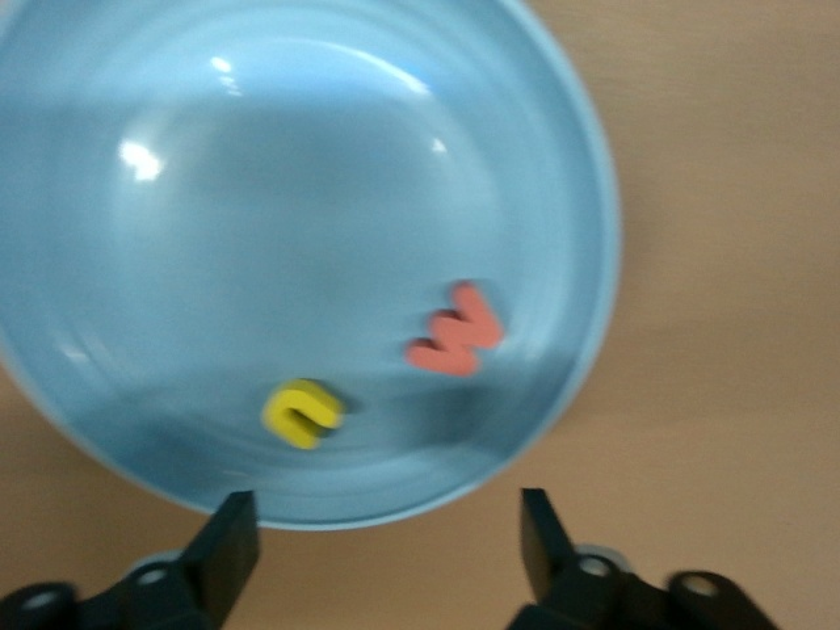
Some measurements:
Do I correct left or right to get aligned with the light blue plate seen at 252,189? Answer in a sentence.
In the photo, the light blue plate seen at 252,189 is found to the left of the gripper.
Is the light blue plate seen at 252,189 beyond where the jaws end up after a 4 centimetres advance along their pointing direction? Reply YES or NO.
NO
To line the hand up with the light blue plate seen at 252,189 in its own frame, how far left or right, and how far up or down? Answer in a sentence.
Aligning the claw with the light blue plate seen at 252,189 in the end effector's frame takes 4.5 centimetres left and 10.1 centimetres up.
